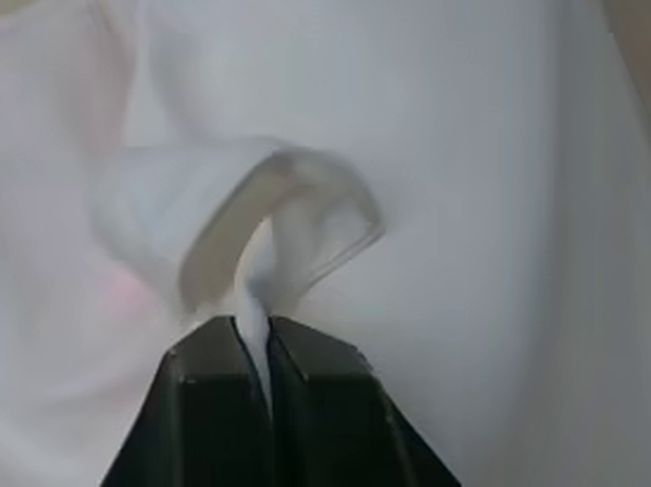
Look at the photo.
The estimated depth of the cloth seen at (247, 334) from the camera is 8.9cm.
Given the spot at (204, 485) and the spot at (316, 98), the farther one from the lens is the spot at (316, 98).
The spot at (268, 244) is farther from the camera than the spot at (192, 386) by 2.6cm.
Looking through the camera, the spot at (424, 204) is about 11.8cm away.
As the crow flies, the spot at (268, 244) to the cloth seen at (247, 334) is 1.5cm.
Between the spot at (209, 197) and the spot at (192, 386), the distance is 3.1cm.
